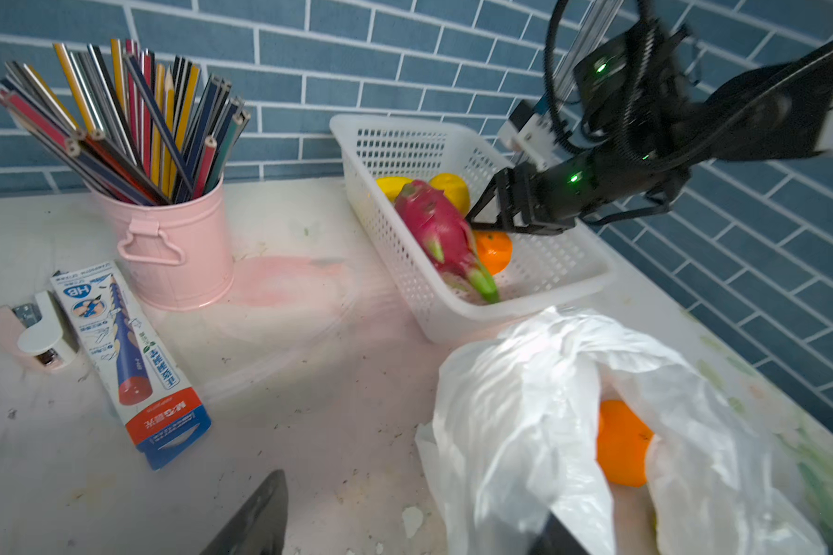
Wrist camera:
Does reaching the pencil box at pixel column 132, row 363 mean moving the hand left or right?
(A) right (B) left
B
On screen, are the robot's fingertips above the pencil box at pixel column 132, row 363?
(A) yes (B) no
B
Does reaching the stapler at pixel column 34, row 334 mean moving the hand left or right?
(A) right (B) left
B
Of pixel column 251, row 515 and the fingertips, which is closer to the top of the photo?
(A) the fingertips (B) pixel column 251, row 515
A
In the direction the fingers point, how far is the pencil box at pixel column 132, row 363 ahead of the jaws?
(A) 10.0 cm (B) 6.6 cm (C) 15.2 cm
C
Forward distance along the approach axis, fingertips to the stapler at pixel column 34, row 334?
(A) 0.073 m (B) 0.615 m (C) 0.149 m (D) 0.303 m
C
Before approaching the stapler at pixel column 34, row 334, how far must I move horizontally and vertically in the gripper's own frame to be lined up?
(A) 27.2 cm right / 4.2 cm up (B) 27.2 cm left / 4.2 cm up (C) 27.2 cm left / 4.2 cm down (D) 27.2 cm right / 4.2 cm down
C
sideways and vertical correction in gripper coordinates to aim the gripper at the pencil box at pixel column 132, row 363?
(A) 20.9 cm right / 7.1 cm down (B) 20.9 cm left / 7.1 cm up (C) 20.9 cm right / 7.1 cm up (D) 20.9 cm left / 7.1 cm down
D
